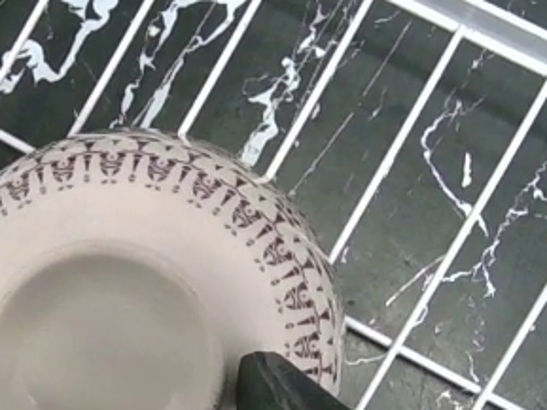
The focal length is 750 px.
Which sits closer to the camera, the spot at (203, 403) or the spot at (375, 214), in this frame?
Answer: Pretty sure it's the spot at (203, 403).
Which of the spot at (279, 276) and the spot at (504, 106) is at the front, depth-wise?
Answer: I'd say the spot at (279, 276).
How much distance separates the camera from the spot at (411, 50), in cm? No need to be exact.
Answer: Depth: 26 centimeters.
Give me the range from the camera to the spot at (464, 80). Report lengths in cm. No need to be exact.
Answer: It's 26 centimeters away.
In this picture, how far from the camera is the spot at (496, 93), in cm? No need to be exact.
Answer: That's 26 centimeters.
